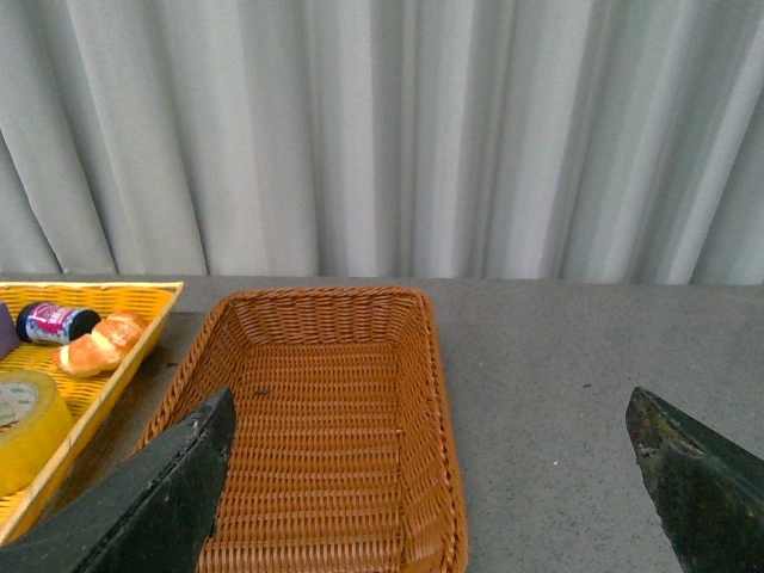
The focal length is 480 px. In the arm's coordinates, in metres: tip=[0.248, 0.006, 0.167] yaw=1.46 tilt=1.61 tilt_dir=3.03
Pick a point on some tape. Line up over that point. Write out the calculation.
Tape: pixel (36, 418)
Where the gripper would land: below the image
Error right in the image: about -0.297 m
Error up in the image: about 0.211 m
Image right, in the arm's axes = (cos(yaw), sin(yaw)) = (cos(1.46), sin(1.46)) = (0.111, 0.994)
Image up, in the arm's axes = (-sin(yaw), cos(yaw)) = (-0.994, 0.111)
Move = error right * image right + error up * image up = -0.297 * (0.111, 0.994) + 0.211 * (-0.994, 0.111) = (-0.243, -0.272) m
New position = tip + move = (0.248, 0.006) + (-0.243, -0.272) = (0.005, -0.266) m
Length of the move = sqrt((-0.243)^2 + (-0.272)^2) = 0.365 m
Already lined up (within 0.02 m)? 0.365 >= 0.02, so no
